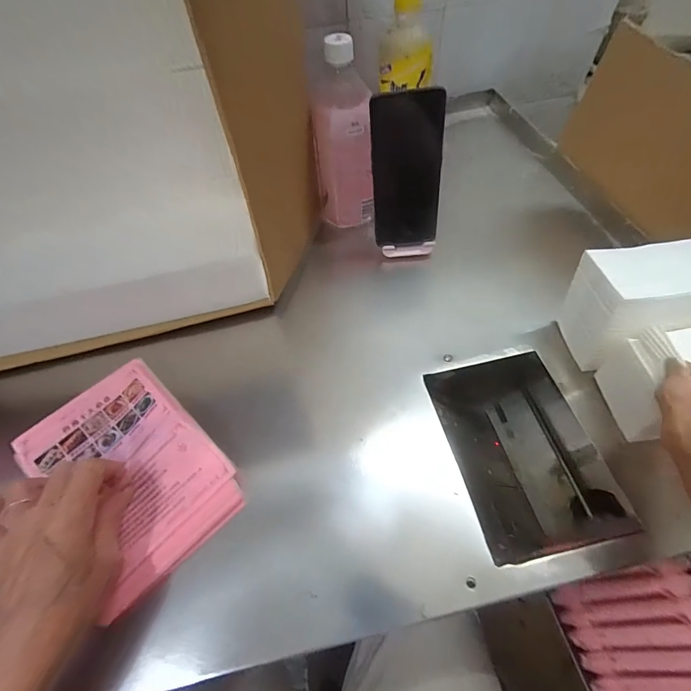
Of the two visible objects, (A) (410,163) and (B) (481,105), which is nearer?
(A) (410,163)

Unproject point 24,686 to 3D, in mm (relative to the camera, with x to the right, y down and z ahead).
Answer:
(-178, 190, 197)

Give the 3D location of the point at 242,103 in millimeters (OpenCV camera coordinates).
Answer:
(-78, -184, 271)

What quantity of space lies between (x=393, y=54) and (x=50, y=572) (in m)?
0.565

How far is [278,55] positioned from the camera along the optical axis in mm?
290

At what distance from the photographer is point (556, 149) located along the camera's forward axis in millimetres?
520

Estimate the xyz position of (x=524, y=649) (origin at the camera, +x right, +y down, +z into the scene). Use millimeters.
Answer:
(375, 636, 743)

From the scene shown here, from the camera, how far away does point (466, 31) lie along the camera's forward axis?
57.8 centimetres

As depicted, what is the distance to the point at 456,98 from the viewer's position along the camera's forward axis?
2.128ft

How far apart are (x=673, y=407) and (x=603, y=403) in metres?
0.099

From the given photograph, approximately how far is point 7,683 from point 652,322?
497 mm

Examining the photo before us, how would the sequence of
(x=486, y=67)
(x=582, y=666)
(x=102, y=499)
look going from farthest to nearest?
(x=486, y=67) → (x=582, y=666) → (x=102, y=499)

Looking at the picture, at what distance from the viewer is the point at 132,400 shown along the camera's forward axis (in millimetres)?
337

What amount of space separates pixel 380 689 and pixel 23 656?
34.5 centimetres

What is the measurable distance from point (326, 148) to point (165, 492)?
39.3 centimetres

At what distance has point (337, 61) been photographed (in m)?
0.374

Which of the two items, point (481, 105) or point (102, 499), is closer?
point (102, 499)

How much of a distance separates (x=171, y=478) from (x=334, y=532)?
30.2cm

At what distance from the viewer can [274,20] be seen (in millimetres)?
271

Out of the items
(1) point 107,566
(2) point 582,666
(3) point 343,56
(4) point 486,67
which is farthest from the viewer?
(4) point 486,67

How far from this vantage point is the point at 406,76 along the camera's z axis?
425 millimetres

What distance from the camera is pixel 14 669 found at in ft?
0.648

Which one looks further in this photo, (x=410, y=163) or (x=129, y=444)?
(x=410, y=163)
